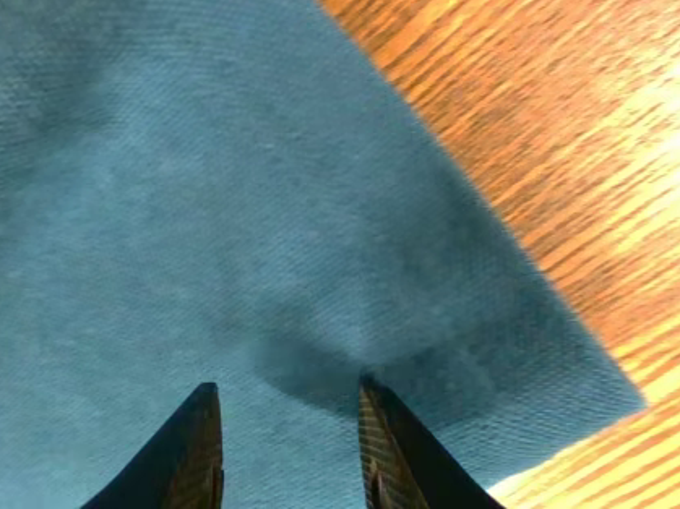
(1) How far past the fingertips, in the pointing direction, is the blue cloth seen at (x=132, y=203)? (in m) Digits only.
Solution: 0.025
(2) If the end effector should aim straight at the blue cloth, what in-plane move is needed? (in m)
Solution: left 0.034 / up 0.029
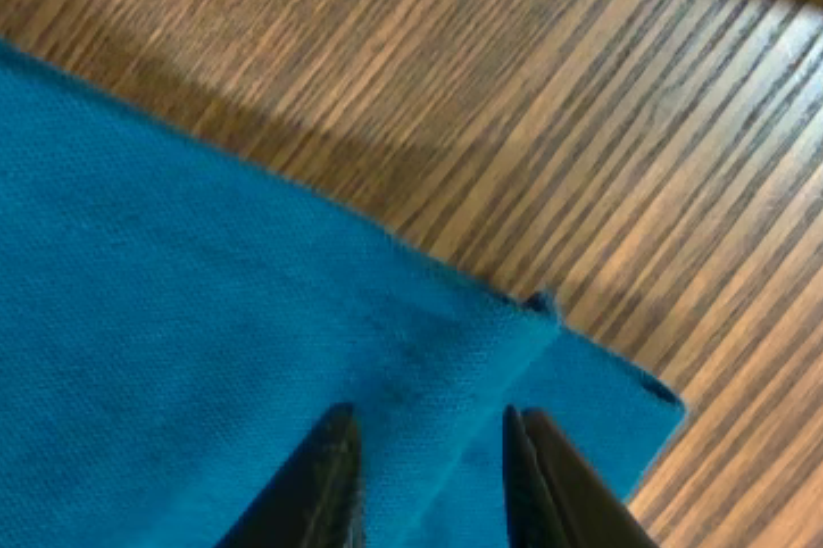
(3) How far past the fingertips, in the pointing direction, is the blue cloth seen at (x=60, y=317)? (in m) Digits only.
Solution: 0.040
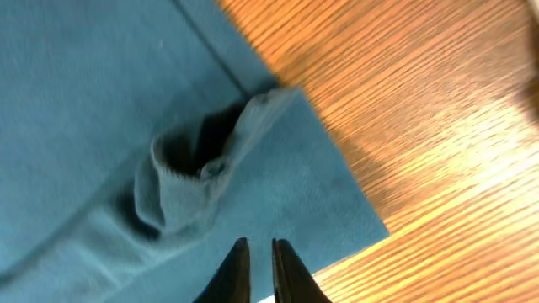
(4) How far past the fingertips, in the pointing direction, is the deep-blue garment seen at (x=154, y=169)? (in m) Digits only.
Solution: 0.070
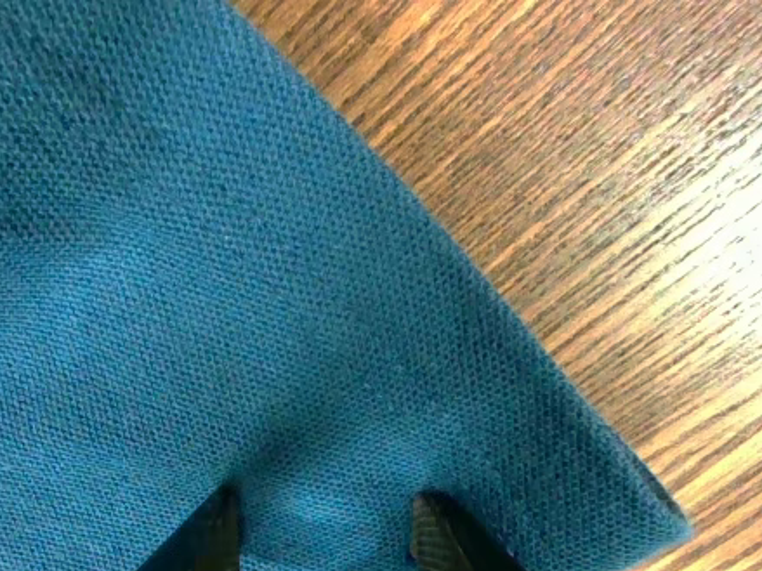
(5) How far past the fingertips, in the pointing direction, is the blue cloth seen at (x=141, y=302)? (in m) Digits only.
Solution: 0.008
